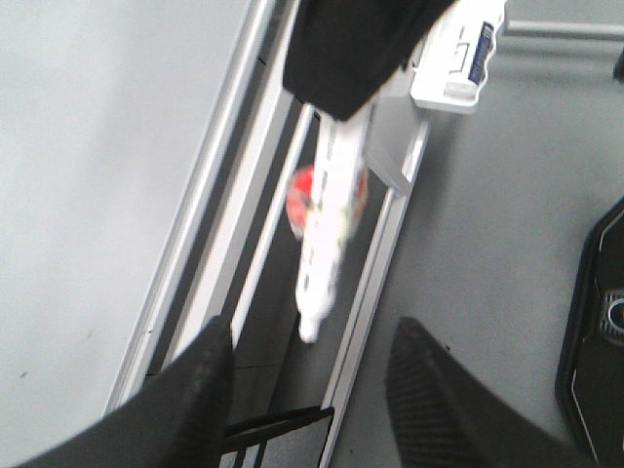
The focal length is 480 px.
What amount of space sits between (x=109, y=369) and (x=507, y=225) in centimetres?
86.7

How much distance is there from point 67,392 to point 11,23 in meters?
0.180

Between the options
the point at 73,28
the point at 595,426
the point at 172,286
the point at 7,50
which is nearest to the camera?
the point at 7,50

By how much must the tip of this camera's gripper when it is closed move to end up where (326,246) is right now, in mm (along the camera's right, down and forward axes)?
(5, -22, 45)

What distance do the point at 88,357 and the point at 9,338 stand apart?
1.93 inches

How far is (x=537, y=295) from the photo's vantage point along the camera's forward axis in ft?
3.031

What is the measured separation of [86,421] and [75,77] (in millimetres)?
185

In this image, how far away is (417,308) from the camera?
1.010m

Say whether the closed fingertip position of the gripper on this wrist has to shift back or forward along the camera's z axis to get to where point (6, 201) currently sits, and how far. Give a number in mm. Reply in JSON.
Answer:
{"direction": "forward", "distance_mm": 88}

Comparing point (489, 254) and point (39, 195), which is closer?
point (39, 195)

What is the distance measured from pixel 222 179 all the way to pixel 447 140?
833 millimetres

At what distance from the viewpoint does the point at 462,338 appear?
0.962 metres

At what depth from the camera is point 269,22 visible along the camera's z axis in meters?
0.329

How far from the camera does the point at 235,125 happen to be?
0.319 meters

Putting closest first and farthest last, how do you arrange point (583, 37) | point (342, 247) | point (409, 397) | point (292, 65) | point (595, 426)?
point (409, 397) < point (292, 65) < point (342, 247) < point (595, 426) < point (583, 37)

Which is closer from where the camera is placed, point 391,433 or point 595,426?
point 595,426

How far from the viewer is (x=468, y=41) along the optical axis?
0.589 m

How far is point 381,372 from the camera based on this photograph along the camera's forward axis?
1016mm

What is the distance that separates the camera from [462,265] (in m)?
0.992

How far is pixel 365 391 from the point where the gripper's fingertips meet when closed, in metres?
0.972

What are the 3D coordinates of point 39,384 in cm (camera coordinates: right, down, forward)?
(-13.4, 8.3, 23.8)

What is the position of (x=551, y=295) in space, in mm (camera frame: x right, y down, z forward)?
(450, 153, 914)

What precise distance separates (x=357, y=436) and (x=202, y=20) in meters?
0.942

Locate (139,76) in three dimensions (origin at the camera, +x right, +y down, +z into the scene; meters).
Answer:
(-0.088, -0.070, 0.246)

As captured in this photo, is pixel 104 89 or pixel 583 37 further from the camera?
pixel 583 37

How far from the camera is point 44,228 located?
22.1cm

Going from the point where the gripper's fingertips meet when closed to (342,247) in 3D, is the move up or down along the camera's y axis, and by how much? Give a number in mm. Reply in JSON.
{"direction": "up", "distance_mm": 22}
